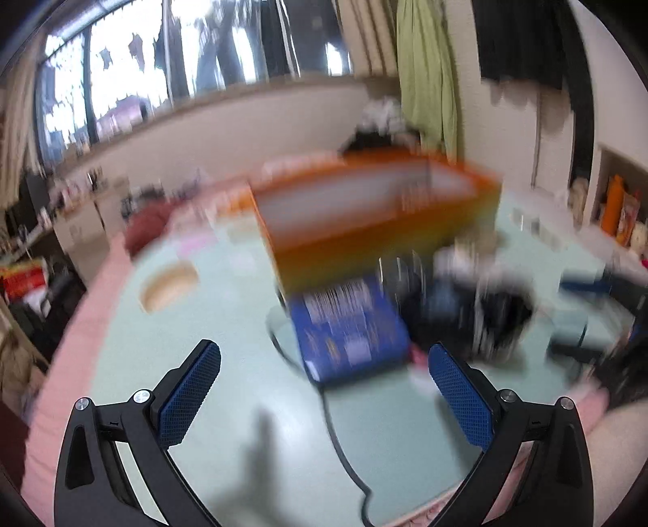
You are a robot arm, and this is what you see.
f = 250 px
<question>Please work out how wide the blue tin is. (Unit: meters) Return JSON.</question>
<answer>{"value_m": 0.063}</answer>
